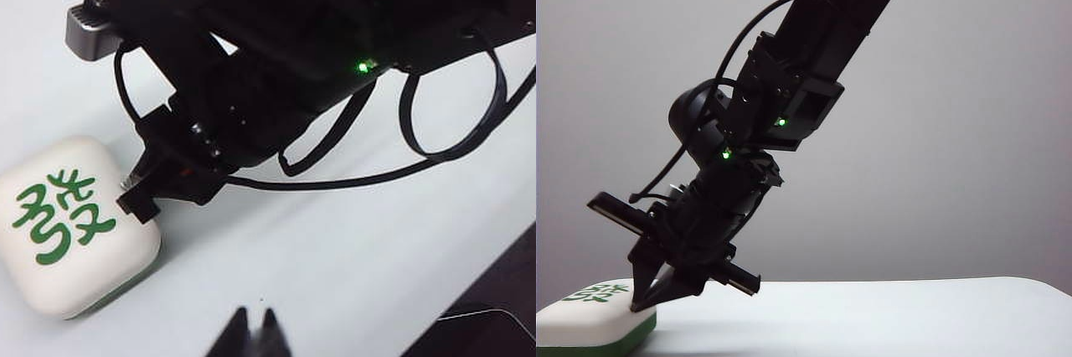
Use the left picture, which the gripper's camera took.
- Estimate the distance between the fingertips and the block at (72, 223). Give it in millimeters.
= 285
